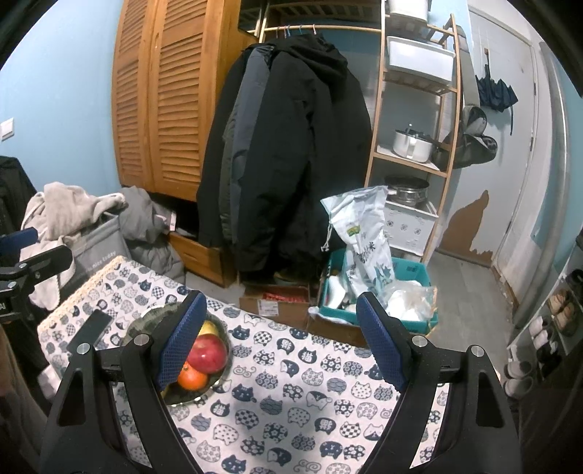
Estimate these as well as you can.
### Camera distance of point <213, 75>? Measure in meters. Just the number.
0.571

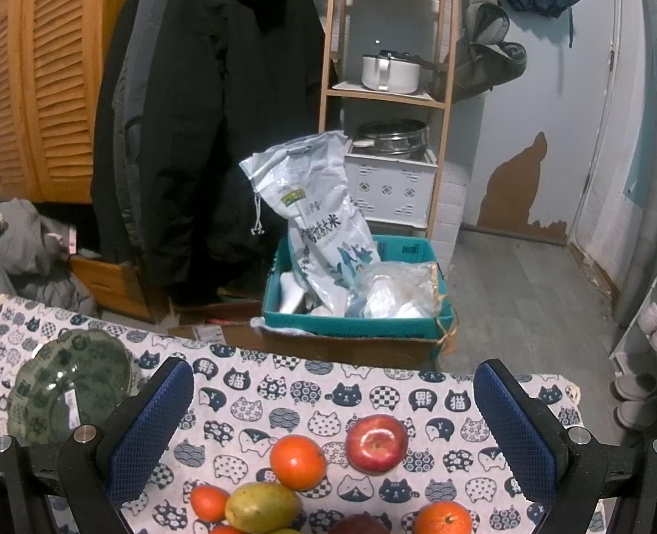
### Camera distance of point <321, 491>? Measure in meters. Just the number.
0.339

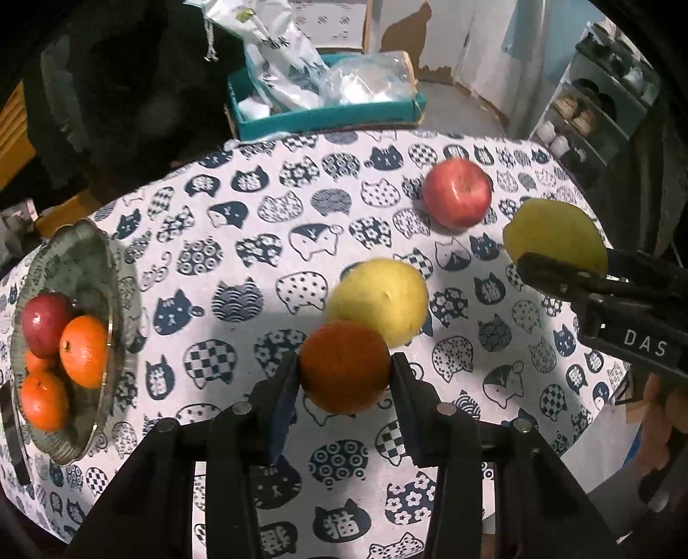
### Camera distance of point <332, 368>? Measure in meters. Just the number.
0.102

